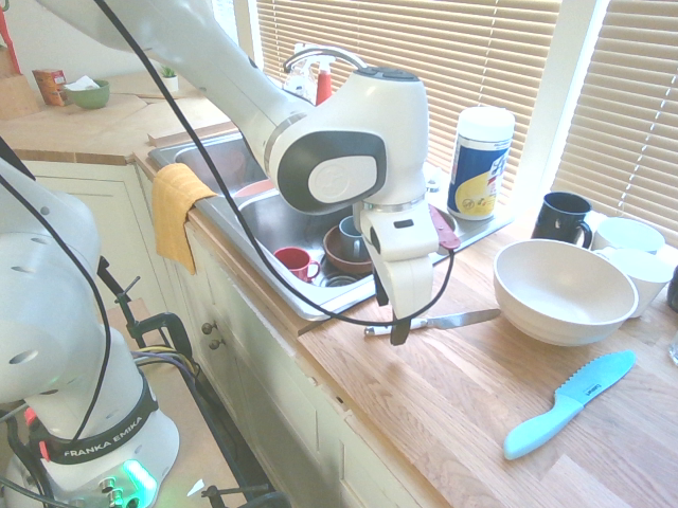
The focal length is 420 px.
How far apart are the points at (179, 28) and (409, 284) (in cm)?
31.6
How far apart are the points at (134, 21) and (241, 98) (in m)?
0.161
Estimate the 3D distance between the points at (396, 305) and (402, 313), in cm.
1.3
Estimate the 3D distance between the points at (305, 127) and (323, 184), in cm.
5.5
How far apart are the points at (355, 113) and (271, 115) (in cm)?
10.3
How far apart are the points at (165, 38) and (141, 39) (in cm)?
2.4
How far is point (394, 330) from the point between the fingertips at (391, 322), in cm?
6.5
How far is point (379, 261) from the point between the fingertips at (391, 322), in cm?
12.4
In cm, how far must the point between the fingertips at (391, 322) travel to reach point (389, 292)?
12.7
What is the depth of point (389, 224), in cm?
45.3
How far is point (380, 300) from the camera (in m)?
0.637
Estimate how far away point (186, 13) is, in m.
0.323
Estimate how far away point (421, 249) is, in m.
0.439
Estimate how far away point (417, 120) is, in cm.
41.4
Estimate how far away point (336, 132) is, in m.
0.384
